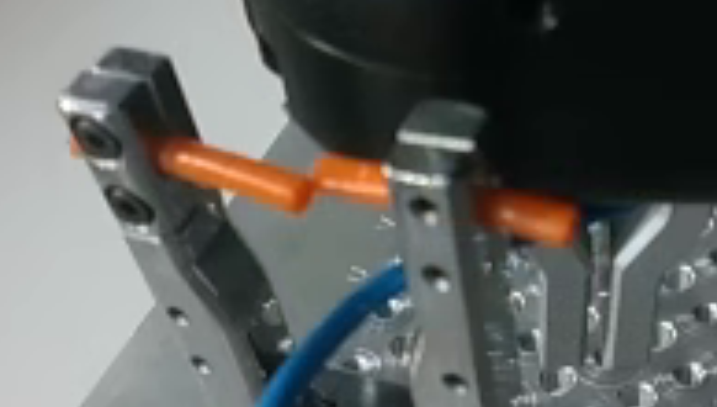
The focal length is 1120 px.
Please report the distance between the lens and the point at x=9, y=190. 1.56 meters
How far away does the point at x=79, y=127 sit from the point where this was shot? 0.09 meters
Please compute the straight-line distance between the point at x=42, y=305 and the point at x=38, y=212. 0.16 meters
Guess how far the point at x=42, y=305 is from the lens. 1.41 meters
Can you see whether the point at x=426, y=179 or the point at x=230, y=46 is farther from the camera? The point at x=230, y=46
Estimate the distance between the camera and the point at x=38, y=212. 1.52 meters
